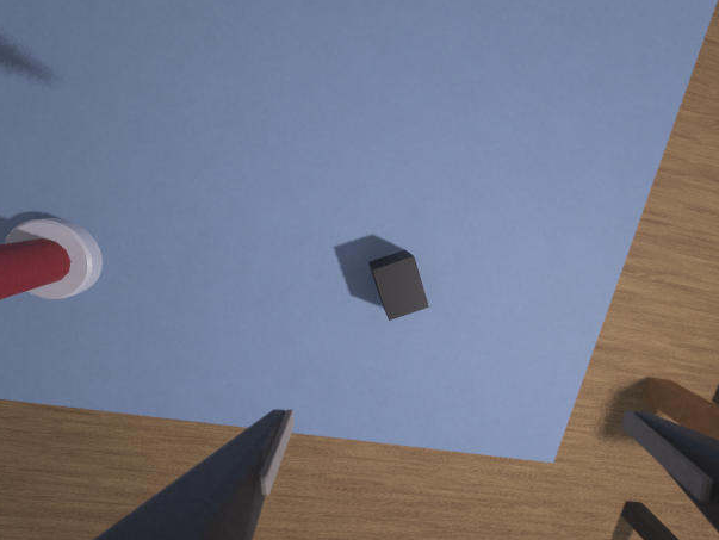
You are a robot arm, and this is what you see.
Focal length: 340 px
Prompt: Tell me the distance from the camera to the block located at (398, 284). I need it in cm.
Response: 38.5

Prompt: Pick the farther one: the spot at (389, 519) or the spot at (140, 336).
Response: spot at (389, 519)

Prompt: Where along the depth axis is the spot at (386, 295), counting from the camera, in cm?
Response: 38.6

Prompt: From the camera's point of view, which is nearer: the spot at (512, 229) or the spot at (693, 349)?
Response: spot at (512, 229)

